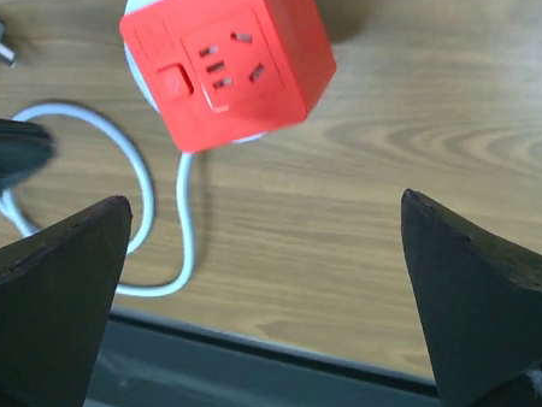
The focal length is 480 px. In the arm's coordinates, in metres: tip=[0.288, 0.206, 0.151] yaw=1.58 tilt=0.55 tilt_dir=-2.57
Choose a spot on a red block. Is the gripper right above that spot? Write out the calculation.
Red block: pixel (234, 58)
Going straight down, the gripper lands at: (342, 90)
Gap right in the image ≈ -0.023 m
Gap up in the image ≈ 0.037 m
Image right, in the arm's axes = (cos(yaw), sin(yaw)) = (cos(1.58), sin(1.58)) = (-0.009, 1.000)
Image up, in the arm's axes = (-sin(yaw), cos(yaw)) = (-1.000, -0.009)
Move = gap right × image right + gap up × image up = -0.023 × (-0.009, 1.000) + 0.037 × (-1.000, -0.009) = (-0.037, -0.023) m
New position = tip + move = (0.288, 0.206) + (-0.037, -0.023) = (0.251, 0.183) m
Length of the move = √((-0.037)² + (-0.023)²) = 0.044 m
Lined up (within 0.02 m)? 0.044 ≥ 0.02, so no
